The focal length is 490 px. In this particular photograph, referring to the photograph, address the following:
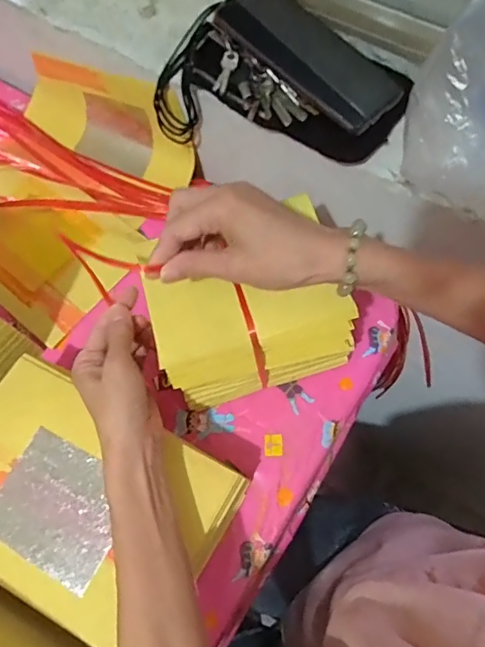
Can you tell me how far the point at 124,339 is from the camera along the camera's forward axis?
39.7 centimetres

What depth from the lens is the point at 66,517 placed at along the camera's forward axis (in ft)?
1.33

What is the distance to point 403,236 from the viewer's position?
19.23 inches

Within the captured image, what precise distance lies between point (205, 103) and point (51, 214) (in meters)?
0.23

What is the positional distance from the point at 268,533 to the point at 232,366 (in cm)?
16.4

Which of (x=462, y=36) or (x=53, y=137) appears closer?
(x=462, y=36)

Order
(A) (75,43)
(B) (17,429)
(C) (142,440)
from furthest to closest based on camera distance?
(A) (75,43) > (B) (17,429) > (C) (142,440)

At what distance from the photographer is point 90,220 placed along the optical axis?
58.5 centimetres

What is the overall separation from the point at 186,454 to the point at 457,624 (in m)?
0.23

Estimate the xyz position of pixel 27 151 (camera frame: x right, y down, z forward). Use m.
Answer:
(-0.261, -0.209, 0.599)

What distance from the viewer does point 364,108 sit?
517 mm

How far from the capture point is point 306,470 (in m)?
0.48

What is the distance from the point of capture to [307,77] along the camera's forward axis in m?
0.53

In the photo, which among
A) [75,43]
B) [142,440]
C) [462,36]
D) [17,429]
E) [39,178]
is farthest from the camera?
[39,178]

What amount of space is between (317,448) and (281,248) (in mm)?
239

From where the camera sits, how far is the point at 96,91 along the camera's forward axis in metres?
0.59

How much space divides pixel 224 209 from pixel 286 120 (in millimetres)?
170

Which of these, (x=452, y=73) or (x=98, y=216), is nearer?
(x=452, y=73)

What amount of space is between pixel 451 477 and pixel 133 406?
89.6 centimetres

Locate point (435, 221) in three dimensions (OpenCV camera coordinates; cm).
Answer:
(17.5, -9.2, 44.7)

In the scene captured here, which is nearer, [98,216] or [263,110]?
[263,110]

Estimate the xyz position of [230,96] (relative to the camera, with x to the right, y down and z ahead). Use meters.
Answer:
(-0.011, -0.208, 0.452)

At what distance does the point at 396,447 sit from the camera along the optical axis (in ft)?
3.50
